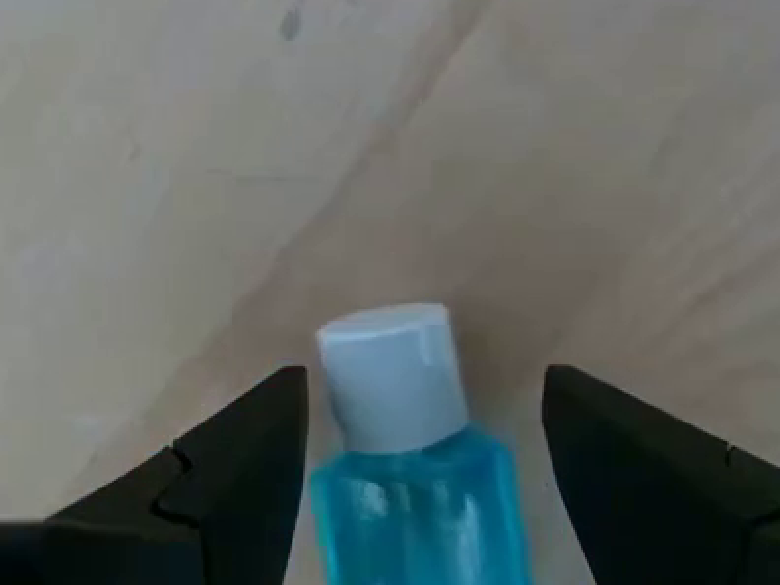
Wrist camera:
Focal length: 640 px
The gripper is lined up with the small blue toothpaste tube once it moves 0.1 cm left and 1.8 cm down.
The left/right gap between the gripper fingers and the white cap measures 0.6 cm left.
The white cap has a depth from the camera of 10.6 cm.
